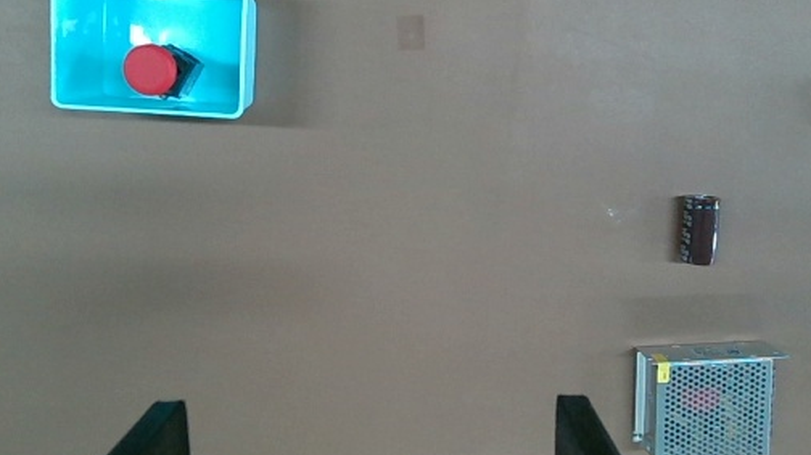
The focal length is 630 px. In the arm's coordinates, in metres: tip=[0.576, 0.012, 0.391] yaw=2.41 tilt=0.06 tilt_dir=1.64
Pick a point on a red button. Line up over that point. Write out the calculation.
Red button: pixel (150, 66)
Going straight down, the gripper lands at: (384, 189)
Gap right in the image ≈ -0.171 m
Gap up in the image ≈ 0.108 m
Image right, in the arm's axes = (cos(yaw), sin(yaw)) = (cos(2.41), sin(2.41)) = (-0.744, 0.668)
Image up, in the arm's axes = (-sin(yaw), cos(yaw)) = (-0.668, -0.744)
Move = gap right * image right + gap up * image up = -0.171 * (-0.744, 0.668) + 0.108 * (-0.668, -0.744) = (0.055, -0.195) m
New position = tip + move = (0.576, 0.012) + (0.055, -0.195) = (0.631, -0.183) m
Distance to move = sqrt(0.055^2 + (-0.195)^2) = 0.203 m
Already lined up (within 0.02 m)? 0.203 >= 0.02, so no
